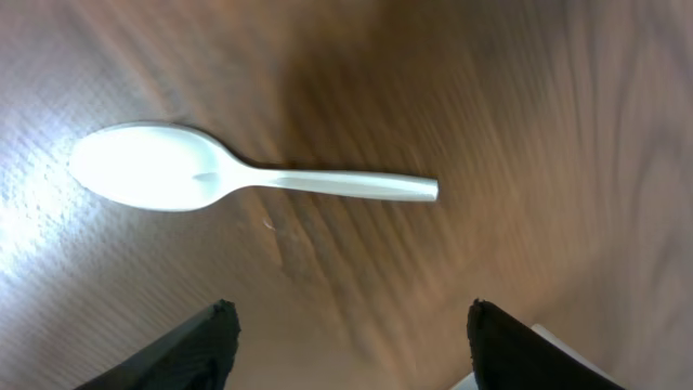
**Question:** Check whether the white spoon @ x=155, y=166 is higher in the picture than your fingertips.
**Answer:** yes

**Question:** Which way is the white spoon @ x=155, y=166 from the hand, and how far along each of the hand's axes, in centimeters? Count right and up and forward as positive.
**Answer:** -8.1, 1.8, 6.8

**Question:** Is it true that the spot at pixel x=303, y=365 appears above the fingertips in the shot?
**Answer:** no

